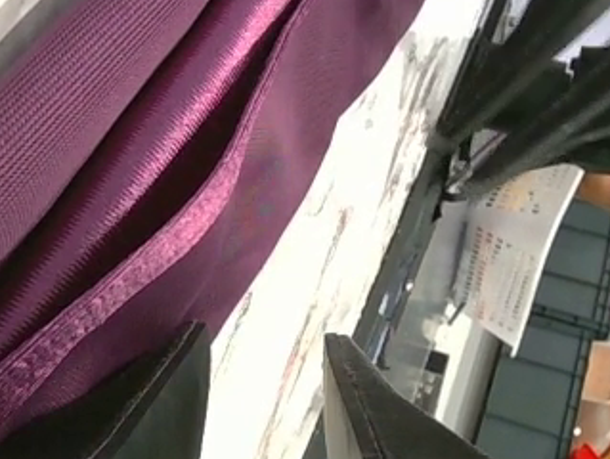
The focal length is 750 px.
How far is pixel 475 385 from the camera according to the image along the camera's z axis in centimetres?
252.1

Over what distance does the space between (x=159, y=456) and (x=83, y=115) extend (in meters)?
0.051

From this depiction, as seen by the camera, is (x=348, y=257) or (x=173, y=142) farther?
(x=348, y=257)

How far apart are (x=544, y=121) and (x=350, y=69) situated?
0.044 m

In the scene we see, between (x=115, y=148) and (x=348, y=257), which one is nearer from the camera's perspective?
(x=115, y=148)

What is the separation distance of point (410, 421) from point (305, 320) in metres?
0.178

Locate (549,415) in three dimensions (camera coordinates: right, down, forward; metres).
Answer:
(0.819, 0.626, 2.512)

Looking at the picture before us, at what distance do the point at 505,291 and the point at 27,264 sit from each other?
0.929 m

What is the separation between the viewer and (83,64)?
0.298 ft

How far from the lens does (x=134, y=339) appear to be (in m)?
0.117

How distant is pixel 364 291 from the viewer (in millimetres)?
386

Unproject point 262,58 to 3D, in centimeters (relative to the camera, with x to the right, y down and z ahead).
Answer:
(-0.7, -2.8, 12.4)

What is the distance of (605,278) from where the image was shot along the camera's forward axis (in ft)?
9.315

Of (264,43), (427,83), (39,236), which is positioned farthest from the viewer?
(427,83)

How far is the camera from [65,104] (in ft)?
0.291

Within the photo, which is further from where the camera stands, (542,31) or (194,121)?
(542,31)

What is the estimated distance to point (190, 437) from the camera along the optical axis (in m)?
0.138

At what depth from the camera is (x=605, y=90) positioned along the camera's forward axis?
0.148 m

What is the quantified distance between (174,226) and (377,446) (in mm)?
43

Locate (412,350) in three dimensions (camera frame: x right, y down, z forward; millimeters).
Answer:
(107, 122, 751)

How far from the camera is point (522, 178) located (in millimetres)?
949

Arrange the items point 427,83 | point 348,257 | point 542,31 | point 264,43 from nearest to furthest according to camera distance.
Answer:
1. point 264,43
2. point 542,31
3. point 348,257
4. point 427,83

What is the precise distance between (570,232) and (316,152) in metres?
2.981
